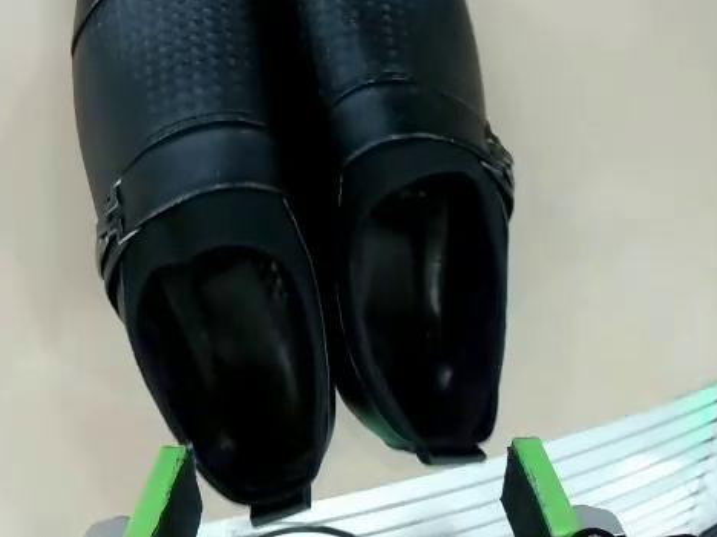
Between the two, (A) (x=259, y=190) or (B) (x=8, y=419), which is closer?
(A) (x=259, y=190)

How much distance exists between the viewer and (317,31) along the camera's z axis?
0.184m

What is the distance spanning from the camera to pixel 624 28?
0.270 m

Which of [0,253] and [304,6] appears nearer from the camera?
[304,6]

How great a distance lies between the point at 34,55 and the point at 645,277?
35.9cm

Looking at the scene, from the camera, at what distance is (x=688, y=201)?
31.1 centimetres

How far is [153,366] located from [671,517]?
72.7cm

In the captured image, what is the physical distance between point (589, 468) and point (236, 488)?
48.8 centimetres

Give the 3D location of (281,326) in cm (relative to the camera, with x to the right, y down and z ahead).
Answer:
(-2.5, 1.9, 17.7)

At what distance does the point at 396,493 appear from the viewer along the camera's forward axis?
48.9 cm

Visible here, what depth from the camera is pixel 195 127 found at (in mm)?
162

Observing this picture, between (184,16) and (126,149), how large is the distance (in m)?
0.050

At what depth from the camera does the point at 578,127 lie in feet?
0.918

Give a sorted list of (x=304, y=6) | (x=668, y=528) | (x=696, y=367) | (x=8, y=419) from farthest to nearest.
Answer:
(x=668, y=528) → (x=696, y=367) → (x=8, y=419) → (x=304, y=6)

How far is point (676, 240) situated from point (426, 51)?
0.753 feet

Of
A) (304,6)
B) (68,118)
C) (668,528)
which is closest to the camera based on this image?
(304,6)

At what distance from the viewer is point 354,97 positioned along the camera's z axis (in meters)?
0.176

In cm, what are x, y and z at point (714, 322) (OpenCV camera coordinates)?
(26.0, 3.6, 34.6)

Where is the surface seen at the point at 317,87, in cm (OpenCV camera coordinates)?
(-1.4, -6.2, 18.3)

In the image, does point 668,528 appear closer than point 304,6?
No

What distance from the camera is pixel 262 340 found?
17.8 cm

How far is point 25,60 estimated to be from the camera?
20.9cm

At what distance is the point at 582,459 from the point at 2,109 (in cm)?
58.7
